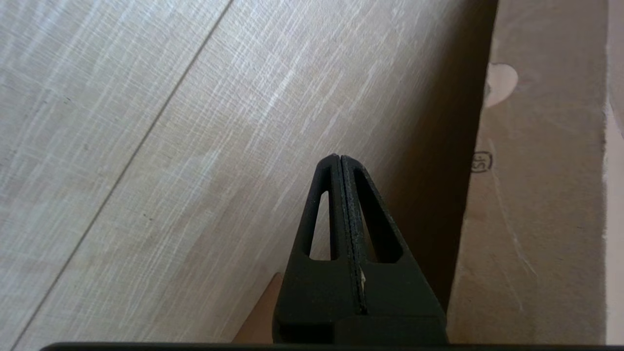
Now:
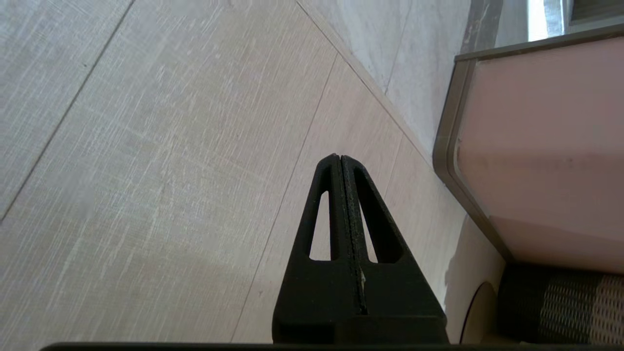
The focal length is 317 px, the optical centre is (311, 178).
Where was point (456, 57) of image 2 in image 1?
out of view
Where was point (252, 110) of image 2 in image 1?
out of view
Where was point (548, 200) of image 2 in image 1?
out of view
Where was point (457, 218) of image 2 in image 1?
out of view
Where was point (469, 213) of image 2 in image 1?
out of view
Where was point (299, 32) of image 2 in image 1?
out of view
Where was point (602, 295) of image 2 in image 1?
out of view
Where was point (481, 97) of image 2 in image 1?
out of view
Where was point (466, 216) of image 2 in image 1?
out of view
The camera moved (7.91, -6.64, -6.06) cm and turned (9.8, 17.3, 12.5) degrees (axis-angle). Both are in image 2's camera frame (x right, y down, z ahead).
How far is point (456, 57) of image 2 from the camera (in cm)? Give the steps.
Match in image 1: out of view, so can't triangulate
Estimated depth ≈ 57.7 cm
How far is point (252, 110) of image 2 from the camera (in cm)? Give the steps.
Match in image 1: out of view, so can't triangulate
Estimated depth ≈ 27.2 cm
